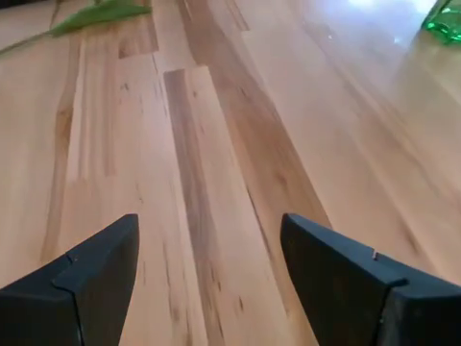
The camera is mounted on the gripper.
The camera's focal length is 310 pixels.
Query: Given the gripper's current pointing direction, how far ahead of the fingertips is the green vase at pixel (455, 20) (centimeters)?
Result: About 21.7cm.
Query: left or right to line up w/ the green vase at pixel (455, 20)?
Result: It's right for the green vase at pixel (455, 20).
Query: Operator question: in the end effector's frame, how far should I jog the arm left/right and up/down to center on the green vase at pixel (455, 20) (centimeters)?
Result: It's 23.3cm right and 8.7cm up in the gripper's frame.
